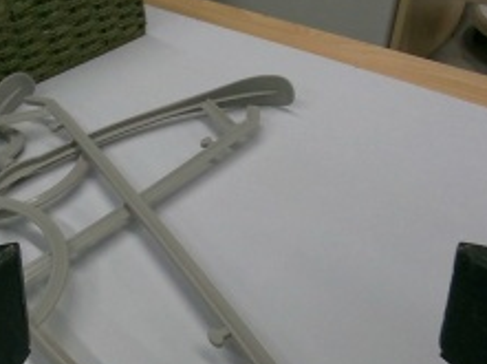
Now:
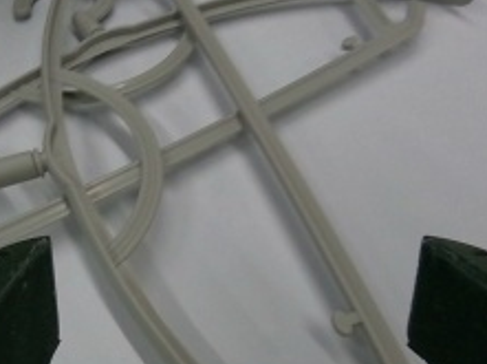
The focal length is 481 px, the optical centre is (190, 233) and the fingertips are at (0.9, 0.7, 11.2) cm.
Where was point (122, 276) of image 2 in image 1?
[40, 335]
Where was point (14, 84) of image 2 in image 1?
out of view
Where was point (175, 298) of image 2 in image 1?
[87, 348]
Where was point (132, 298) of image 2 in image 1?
[50, 349]
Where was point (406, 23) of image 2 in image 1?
[247, 122]
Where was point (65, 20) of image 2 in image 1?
out of view
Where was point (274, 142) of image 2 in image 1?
[154, 220]
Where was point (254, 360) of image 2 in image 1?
out of view
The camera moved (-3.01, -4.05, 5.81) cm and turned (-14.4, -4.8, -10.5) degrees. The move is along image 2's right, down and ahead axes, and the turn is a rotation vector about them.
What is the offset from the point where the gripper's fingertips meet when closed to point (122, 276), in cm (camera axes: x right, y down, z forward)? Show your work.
Match in image 1: (40, 335)
Lens distortion: small
With the camera's turn undone = (40, 335) rotated by (14.4, 4.8, 10.5) degrees = (80, 188)
Shift in y = 188 − 276 = -88 px
Pixels from centre = 188 − 233 = -45 px
Depth = (focal length × move down − pixels from centre × move ahead) / shift = (481 × (-4.05) − (-45) × 5.81) / (-88) = (-1948.05 − (-261.45)) / (-88) = -1686.6 / (-88) = 19.2 cm
Right of the camera = (x − centre x) × depth / focal length = (122 − 190) × 19.2 / 481 = -2.7 cm
Down from the camera = (y − centre y) × depth / focal length = (276 − 233) × 19.2 / 481 = 1.7 cm
From the fingertips = (right, down, depth) − fingertips = (-2.7, 1.7, 19.2) − (0.9, 0.7, 11.2) = (-3.6, 1.0, 8.0) cm
Between the fingers? no
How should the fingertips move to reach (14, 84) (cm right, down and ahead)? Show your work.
Match in image 1: out of view, so can't triangulate
Depth by eye ≈ 25.9 cm
Right of the camera = (x − centre x) × depth / focal length = (14 − 190) × 25.9 / 481 = -9.5 cm
Down from the camera = (y − centre y) × depth / focal length = (84 − 233) × 25.9 / 481 = -8.0 cm
From the fingertips = (right, down, depth) − fingertips = (-9.5, -8.0, 25.9) − (0.9, 0.7, 11.2) = (-10.4, -8.7, 14.7) cm
Between the fingers? no
